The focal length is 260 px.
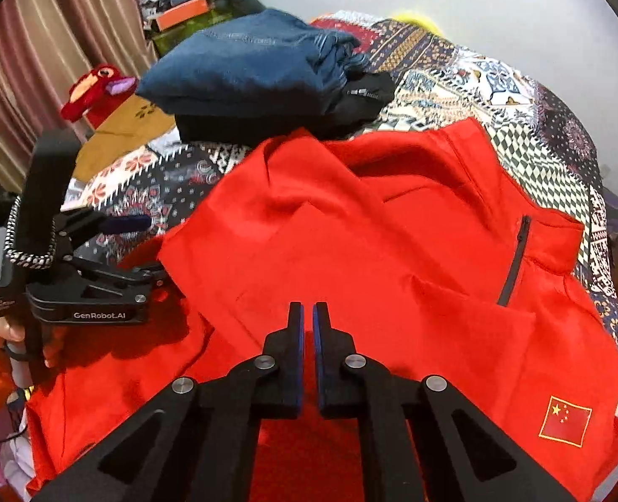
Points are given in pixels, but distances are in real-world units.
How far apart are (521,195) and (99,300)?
1.259ft

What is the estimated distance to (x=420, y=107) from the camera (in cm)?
26.6

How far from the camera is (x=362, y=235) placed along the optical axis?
20.8cm

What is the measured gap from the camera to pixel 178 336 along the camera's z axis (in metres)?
0.166

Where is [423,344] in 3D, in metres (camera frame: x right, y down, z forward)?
(0.081, 0.065, 0.161)

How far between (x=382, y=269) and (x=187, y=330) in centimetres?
15.2

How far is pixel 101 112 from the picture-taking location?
667 mm

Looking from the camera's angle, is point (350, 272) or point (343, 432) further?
point (350, 272)

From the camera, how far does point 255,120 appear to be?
0.794 ft

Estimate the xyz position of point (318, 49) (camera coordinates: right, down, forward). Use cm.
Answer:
(1.0, -19.5, 19.6)

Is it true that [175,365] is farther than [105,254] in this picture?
No

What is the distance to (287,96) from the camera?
19.4 centimetres

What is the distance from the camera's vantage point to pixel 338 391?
70 mm

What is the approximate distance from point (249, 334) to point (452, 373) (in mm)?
144

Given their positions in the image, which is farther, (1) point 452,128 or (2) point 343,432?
(1) point 452,128

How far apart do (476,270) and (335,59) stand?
25.1cm

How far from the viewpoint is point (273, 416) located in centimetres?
6.6

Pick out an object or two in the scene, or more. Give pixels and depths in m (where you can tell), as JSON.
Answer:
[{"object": "red plush toy", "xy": [93, 91]}, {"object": "large red jacket", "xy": [395, 242], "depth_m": 0.201}]
